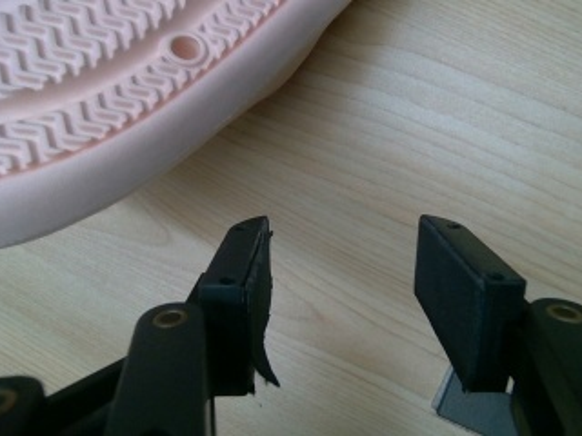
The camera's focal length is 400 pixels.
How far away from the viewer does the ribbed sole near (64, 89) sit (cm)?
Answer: About 10.2 centimetres.
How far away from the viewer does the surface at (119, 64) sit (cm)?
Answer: About 10.6 centimetres.
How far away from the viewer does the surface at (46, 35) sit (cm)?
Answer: About 10.3 centimetres.
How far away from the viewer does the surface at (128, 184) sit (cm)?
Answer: About 10.7 centimetres.
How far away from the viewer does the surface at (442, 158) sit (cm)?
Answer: About 17.5 centimetres.
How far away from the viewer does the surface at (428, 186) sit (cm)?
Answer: About 17.5 centimetres.
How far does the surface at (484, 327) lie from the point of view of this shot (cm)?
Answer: Maybe 7.2 centimetres.
